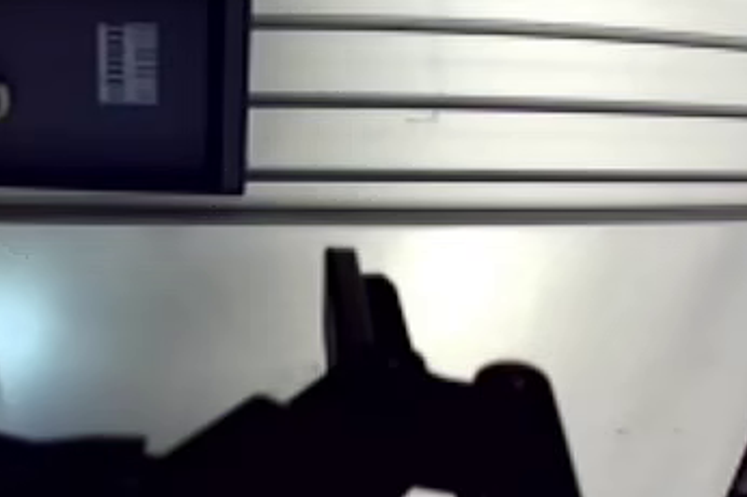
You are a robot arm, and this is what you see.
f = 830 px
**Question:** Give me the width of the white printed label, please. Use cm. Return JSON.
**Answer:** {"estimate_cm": 3.8}

